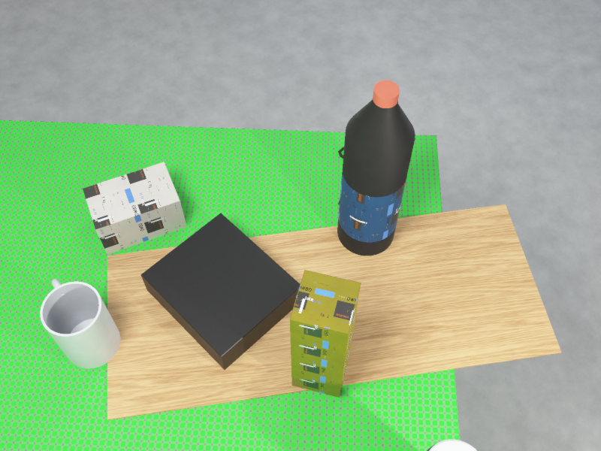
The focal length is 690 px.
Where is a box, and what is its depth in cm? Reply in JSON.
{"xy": [322, 331], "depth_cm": 75.5}
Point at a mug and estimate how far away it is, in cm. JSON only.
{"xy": [74, 316], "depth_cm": 95.4}
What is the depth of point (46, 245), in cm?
105.1
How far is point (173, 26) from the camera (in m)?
2.397
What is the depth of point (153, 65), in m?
2.296
